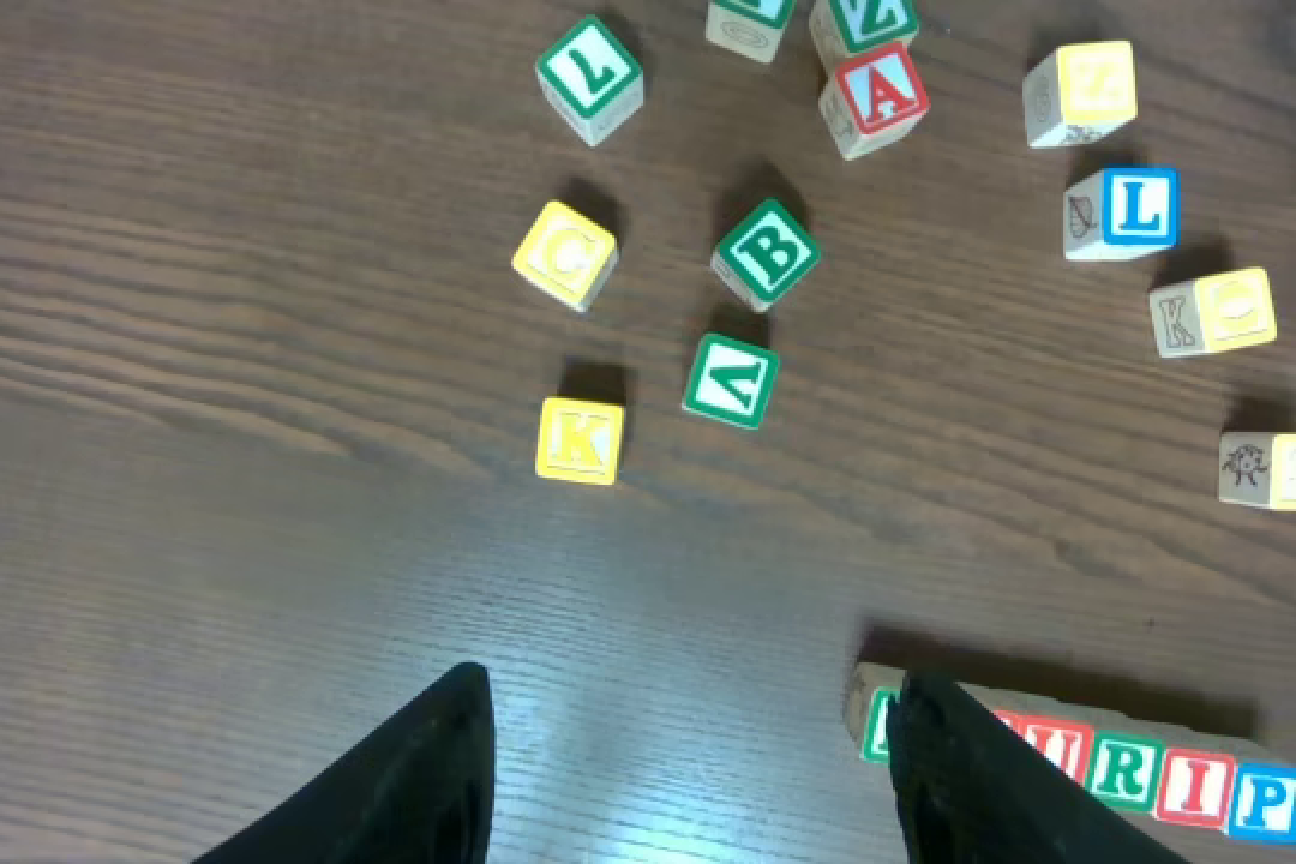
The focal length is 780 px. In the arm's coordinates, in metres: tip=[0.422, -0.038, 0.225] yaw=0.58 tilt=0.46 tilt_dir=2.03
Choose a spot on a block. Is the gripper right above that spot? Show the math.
Block: at (589, 68)
Where the gripper would land: (650, 513)
Error right in the picture ~ -0.025 m
Error up in the picture ~ 0.170 m
Picture right, in the arm's axes = (cos(yaw), sin(yaw)) = (cos(0.58), sin(0.58)) = (0.836, 0.548)
Picture up, in the arm's axes = (-sin(yaw), cos(yaw)) = (-0.548, 0.836)
Move = error right * picture right + error up * picture up = -0.025 * (0.836, 0.548) + 0.170 * (-0.548, 0.836) = (-0.114, 0.128) m
Goal = tip + move = (0.422, -0.038) + (-0.114, 0.128) = (0.308, 0.090) m
Length of the move = sqrt((-0.114)**2 + 0.128**2) = 0.171 m
Lined up (within 0.02 m)? 0.171 >= 0.02, so no
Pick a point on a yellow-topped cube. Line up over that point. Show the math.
Yellow-topped cube: at (567, 255)
Where the gripper would land: (650, 513)
Error right in the picture ~ -0.032 m
Error up in the picture ~ 0.100 m
Picture right, in the arm's axes = (cos(yaw), sin(yaw)) = (cos(0.58), sin(0.58)) = (0.836, 0.548)
Picture up, in the arm's axes = (-sin(yaw), cos(yaw)) = (-0.548, 0.836)
Move = error right * picture right + error up * picture up = -0.032 * (0.836, 0.548) + 0.100 * (-0.548, 0.836) = (-0.082, 0.066) m
Goal = tip + move = (0.422, -0.038) + (-0.082, 0.066) = (0.340, 0.028) m
Length of the move = sqrt((-0.082)**2 + 0.066**2) = 0.105 m
Lined up to begin with (within 0.02 m)? 0.105 >= 0.02, so no
